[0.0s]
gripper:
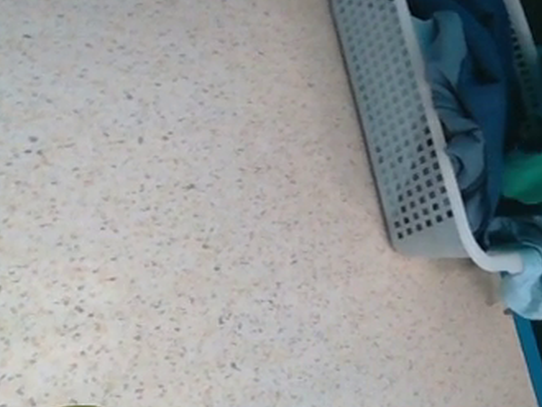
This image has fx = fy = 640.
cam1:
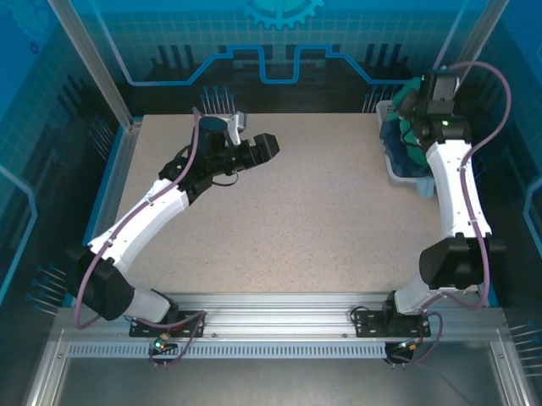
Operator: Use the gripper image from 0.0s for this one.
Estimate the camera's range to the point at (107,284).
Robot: 0.405 metres
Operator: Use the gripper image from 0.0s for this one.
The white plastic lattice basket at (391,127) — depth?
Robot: 0.568 metres
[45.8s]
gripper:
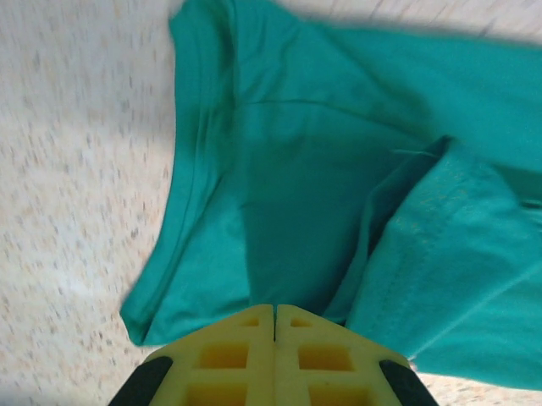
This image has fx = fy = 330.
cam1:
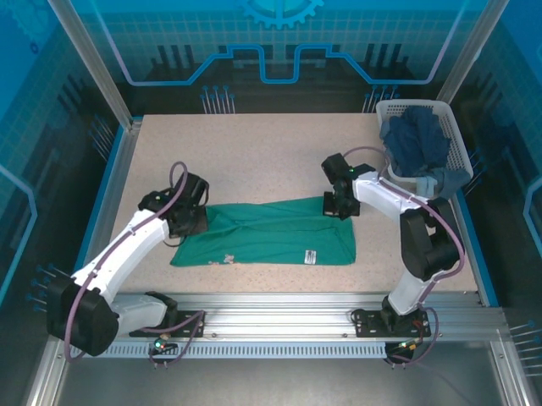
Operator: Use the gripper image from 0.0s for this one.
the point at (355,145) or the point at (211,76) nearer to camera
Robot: The point at (211,76)
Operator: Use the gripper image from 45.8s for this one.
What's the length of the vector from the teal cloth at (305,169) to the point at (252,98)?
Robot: 0.052 metres
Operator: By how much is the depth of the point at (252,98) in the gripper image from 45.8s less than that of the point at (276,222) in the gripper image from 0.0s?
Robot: 0.316 metres
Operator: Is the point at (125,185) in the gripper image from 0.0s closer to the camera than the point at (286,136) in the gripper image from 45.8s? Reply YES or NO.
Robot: NO
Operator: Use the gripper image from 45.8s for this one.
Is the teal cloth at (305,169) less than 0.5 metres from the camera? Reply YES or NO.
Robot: YES
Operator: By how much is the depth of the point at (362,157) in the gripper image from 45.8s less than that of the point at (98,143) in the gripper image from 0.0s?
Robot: 0.234 metres
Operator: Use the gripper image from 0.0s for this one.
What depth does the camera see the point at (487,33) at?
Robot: 0.513 metres
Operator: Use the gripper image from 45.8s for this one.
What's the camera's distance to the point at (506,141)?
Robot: 0.194 metres
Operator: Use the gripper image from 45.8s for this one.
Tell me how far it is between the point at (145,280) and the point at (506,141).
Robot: 0.238 metres
